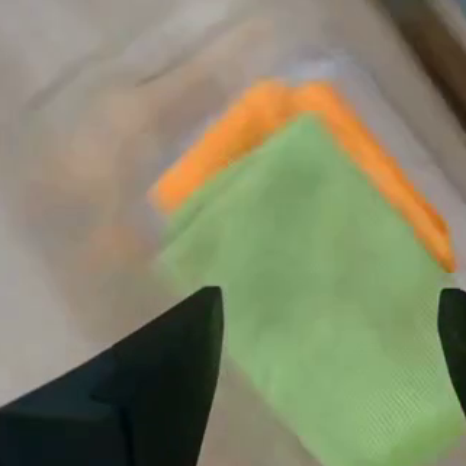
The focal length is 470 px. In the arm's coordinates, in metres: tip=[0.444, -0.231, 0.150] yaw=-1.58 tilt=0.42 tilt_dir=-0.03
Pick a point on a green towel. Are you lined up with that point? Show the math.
Green towel: at (320, 285)
Where the gripper would land: (319, 288)
Offset right in the picture ≈ 0.001 m
Offset up in the picture ≈ 0.001 m
Picture right, in the arm's axes = (cos(yaw), sin(yaw)) = (cos(-1.58), sin(-1.58)) = (-0.009, -1.000)
Picture up, in the arm's axes = (-sin(yaw), cos(yaw)) = (1.000, -0.009)
Move = offset right × picture right + offset up × picture up = 0.001 × (-0.009, -1.000) + 0.001 × (1.000, -0.009) = (0.001, -0.001) m
Goal = tip + move = (0.444, -0.231) + (0.001, -0.001) = (0.445, -0.232) m
Length of the move = √(0.001² + (-0.001)²) = 0.001 m
Lined up (within 0.02 m)? 0.001 < 0.02, so yes
